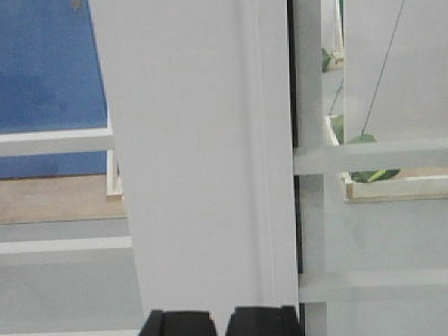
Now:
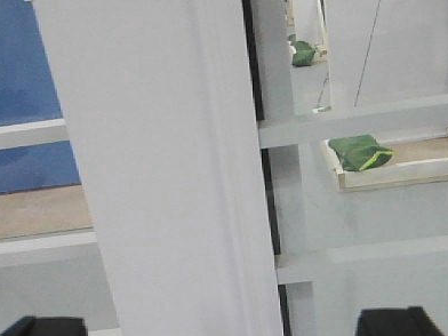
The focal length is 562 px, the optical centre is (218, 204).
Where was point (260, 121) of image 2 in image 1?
[294, 151]
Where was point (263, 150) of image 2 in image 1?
[295, 177]
